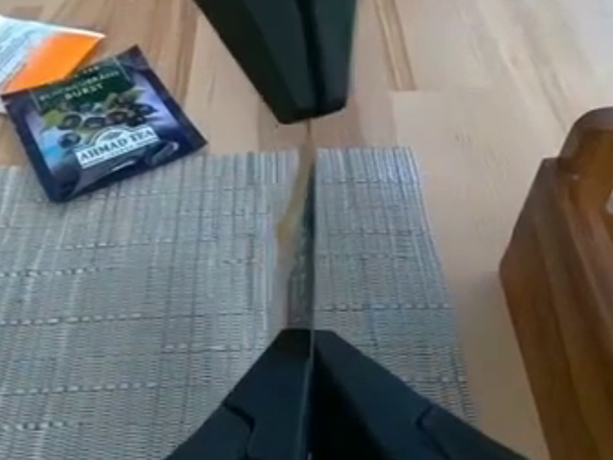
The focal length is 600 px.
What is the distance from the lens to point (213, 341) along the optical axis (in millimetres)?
181

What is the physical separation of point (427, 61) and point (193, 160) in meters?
0.12

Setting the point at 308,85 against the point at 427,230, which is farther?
the point at 427,230

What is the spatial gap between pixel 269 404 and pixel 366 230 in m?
0.14

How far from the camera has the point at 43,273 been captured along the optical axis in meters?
0.20

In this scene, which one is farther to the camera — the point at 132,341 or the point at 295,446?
the point at 132,341

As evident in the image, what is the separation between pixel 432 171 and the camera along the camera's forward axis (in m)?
0.23

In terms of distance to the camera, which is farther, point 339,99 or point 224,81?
point 224,81

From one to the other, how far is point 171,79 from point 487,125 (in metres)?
0.14

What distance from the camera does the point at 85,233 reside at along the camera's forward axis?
210 mm

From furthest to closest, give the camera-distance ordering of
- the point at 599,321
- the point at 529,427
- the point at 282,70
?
1. the point at 529,427
2. the point at 599,321
3. the point at 282,70

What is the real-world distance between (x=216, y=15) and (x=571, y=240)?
0.10m

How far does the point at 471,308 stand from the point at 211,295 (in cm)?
8.2

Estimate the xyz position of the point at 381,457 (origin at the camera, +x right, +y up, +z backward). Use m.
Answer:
(0.008, -0.025, -0.065)

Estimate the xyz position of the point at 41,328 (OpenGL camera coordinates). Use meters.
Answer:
(-0.086, -0.032, -0.184)

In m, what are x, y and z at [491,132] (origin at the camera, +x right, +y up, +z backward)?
(0.072, 0.038, -0.241)

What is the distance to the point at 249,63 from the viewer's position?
108 millimetres

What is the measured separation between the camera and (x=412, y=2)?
306mm

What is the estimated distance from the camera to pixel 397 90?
0.853 ft

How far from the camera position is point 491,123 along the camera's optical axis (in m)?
0.24

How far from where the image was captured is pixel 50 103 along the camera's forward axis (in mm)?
255

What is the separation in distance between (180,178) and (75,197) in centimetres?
4.0

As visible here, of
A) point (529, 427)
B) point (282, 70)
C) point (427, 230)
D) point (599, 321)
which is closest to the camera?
point (282, 70)
